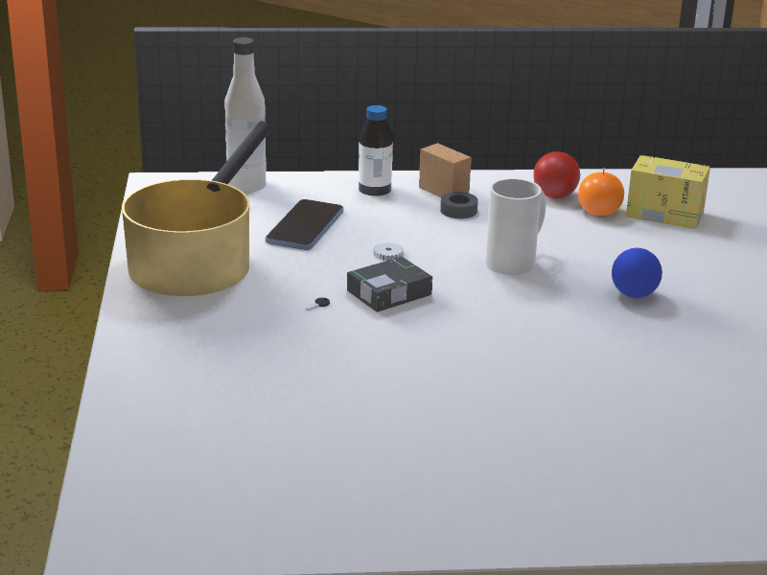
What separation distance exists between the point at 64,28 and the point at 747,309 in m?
3.84

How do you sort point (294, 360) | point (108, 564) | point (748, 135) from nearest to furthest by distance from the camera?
1. point (108, 564)
2. point (294, 360)
3. point (748, 135)

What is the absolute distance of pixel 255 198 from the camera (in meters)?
2.13

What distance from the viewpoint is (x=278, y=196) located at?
2.14 metres

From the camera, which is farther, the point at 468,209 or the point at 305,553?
the point at 468,209

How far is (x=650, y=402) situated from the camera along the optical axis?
5.413 feet

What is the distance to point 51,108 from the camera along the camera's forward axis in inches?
124.78

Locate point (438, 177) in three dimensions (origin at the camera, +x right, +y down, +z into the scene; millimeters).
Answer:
(84, -167, 2138)

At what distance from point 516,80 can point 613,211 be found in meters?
0.51

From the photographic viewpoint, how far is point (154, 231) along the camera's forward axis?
1.81 metres

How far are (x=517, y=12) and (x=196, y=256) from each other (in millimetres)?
3369

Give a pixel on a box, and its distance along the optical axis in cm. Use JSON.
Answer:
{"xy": [389, 284], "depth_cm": 183.6}

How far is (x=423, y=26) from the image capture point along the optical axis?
5200mm

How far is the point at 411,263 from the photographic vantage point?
1891 millimetres

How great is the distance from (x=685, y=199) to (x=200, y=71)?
0.90 meters

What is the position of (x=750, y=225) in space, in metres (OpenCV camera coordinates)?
(0.545, -0.092, 2.088)

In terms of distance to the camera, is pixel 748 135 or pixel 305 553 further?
pixel 748 135

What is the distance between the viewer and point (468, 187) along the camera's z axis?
2.15 metres
